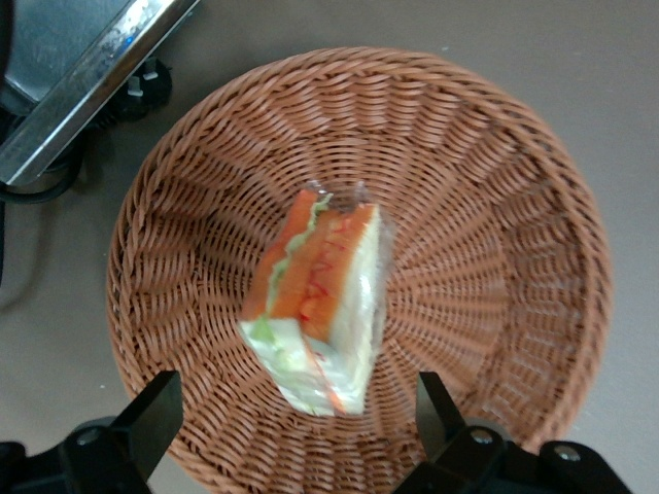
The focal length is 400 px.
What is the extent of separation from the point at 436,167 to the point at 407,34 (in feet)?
0.296

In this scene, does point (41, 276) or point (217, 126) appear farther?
point (41, 276)

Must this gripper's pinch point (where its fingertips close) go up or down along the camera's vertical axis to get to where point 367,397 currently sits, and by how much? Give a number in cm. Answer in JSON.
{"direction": "down", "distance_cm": 5.0}

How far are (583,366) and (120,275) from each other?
27.8 centimetres

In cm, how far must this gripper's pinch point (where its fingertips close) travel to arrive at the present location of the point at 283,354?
1.3

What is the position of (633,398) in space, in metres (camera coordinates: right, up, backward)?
(0.224, -0.109, -0.296)

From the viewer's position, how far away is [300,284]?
172 mm

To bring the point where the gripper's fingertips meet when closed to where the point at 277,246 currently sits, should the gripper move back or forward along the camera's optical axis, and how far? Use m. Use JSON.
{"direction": "forward", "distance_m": 0.042}

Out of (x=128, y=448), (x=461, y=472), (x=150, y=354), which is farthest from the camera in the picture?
(x=150, y=354)

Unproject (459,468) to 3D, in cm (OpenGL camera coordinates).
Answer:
(3.0, -5.0, -9.2)

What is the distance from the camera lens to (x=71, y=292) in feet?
0.948

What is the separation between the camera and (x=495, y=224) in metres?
0.265

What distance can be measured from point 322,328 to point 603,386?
0.852 ft

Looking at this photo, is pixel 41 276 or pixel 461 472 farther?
pixel 41 276

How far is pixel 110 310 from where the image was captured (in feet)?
0.766

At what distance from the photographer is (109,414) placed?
30.2 cm

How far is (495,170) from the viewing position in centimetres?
24.3

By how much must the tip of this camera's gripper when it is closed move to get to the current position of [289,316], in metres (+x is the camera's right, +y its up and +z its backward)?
(-0.004, 0.028, 0.010)

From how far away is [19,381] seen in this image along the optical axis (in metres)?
0.299

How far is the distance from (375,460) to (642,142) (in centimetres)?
28.5

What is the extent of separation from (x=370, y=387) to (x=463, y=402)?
6.7 centimetres

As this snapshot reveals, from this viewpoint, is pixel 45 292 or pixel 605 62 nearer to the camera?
pixel 605 62

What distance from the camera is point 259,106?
0.225m

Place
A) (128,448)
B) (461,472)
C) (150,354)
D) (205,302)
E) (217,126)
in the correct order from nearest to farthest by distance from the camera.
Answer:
(461,472) < (128,448) < (217,126) < (150,354) < (205,302)

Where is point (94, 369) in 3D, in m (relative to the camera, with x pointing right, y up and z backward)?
(-0.178, -0.088, -0.297)

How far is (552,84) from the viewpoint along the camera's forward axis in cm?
26.6

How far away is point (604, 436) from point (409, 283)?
198 mm
